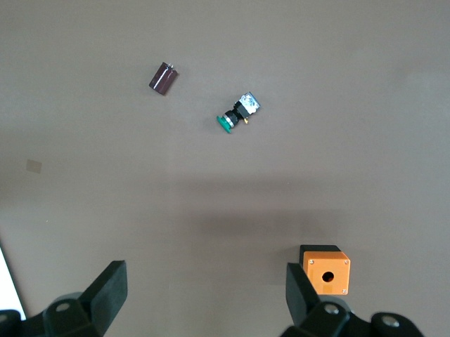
The maroon cylinder - right of the hand or not? Answer yes or no.
=> No
To aim at the maroon cylinder, must I shift up or down in what my camera sees?
=> up
Distance the end effector must still advance to come level with the maroon cylinder (mm)? Number only.
=> 351
